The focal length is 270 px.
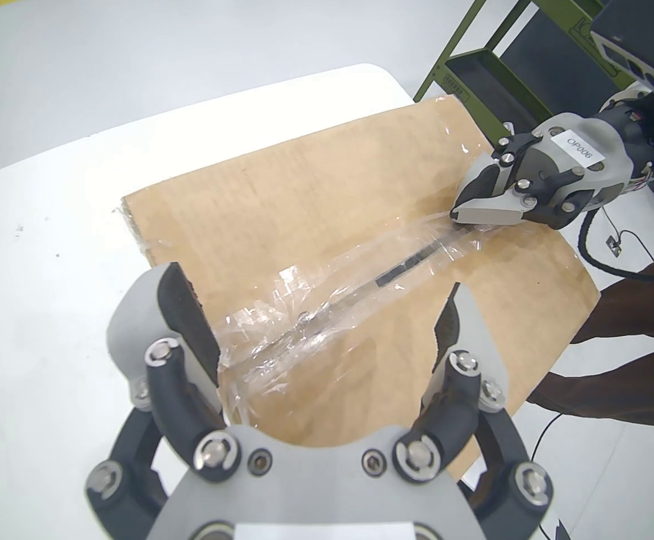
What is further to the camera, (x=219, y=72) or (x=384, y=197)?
(x=219, y=72)

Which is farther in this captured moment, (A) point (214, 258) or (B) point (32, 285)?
(B) point (32, 285)

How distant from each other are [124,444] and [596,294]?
0.35m

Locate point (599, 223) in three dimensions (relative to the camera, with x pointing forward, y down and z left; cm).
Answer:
(171.0, -31.2, -182.3)

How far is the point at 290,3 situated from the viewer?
1583 mm

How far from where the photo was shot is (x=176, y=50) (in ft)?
3.97

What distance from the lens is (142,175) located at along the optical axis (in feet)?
1.06

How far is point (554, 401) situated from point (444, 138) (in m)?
0.91

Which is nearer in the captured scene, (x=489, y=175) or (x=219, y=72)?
(x=489, y=175)

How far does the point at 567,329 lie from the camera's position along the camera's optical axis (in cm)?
21.8

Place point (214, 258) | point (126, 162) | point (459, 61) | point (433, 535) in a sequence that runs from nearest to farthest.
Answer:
1. point (433, 535)
2. point (214, 258)
3. point (126, 162)
4. point (459, 61)

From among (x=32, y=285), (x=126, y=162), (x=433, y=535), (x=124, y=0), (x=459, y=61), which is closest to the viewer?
(x=433, y=535)

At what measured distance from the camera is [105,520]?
0.05 metres

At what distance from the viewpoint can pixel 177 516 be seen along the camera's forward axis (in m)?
0.05

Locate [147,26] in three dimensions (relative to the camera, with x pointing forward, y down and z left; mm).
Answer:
(1216, -1215, 890)

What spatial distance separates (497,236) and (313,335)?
182mm

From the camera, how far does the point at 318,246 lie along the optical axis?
0.593 ft

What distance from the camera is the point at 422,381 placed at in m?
0.17

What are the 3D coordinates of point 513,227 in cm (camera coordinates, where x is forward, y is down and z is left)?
(23.7, -3.8, -16.6)

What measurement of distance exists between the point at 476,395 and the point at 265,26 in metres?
2.00

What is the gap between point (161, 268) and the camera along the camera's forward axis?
0.10 m

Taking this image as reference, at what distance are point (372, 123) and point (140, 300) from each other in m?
0.22

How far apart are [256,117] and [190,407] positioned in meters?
0.43
